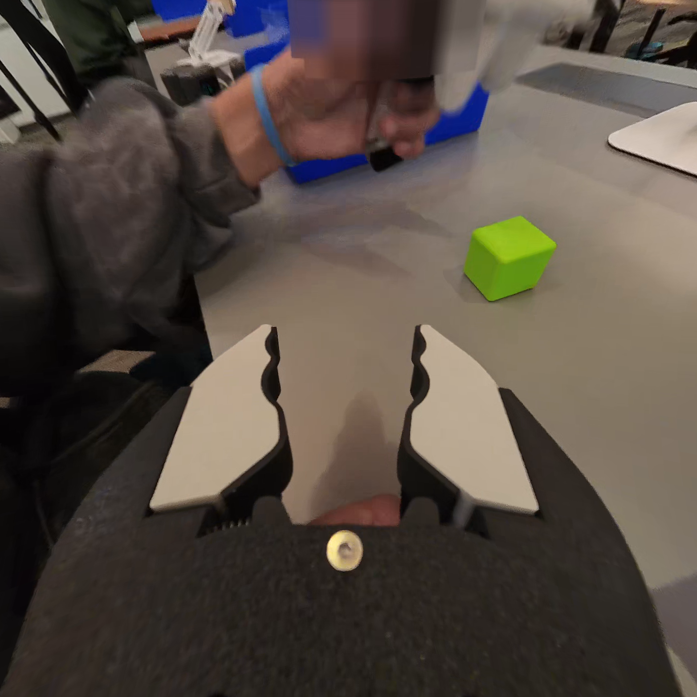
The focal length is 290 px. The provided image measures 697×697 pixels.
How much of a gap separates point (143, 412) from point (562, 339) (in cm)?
40.0

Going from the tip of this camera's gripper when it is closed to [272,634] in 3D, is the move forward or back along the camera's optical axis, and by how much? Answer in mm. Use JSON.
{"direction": "back", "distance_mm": 103}

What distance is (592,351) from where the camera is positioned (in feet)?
0.644

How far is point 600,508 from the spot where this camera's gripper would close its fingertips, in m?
0.107

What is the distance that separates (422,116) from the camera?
0.694 feet

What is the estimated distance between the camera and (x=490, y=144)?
0.381 meters

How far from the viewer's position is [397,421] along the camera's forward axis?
7.31 inches

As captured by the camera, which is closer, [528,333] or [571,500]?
[571,500]

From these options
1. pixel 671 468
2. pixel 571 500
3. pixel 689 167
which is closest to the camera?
pixel 571 500

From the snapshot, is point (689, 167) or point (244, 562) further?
point (689, 167)

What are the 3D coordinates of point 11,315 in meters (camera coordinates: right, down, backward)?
(-0.262, -0.026, -0.227)

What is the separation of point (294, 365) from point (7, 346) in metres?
0.239

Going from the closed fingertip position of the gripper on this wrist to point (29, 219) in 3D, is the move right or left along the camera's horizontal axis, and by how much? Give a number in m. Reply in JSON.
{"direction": "left", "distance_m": 0.238}

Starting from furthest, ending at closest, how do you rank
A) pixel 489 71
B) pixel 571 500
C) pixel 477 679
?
pixel 489 71 > pixel 571 500 > pixel 477 679

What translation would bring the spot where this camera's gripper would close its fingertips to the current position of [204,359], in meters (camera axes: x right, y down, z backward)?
(-0.189, 0.024, -0.244)

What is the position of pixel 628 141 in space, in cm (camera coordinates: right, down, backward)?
(32.0, -23.7, -33.4)

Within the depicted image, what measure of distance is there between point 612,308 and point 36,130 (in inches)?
217.30

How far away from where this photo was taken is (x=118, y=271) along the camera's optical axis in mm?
240

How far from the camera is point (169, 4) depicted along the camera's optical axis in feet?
4.269

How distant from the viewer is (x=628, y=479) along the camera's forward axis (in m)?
0.153

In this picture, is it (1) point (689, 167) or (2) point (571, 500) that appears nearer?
(2) point (571, 500)

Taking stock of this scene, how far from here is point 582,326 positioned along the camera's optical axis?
20.8cm

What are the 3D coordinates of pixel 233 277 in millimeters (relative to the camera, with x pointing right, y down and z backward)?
(-113, -70, -289)

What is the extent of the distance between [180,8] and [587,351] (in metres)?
2.115

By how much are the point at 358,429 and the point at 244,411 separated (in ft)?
0.379

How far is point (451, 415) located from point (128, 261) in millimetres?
275

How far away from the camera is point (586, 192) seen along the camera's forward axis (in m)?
0.297
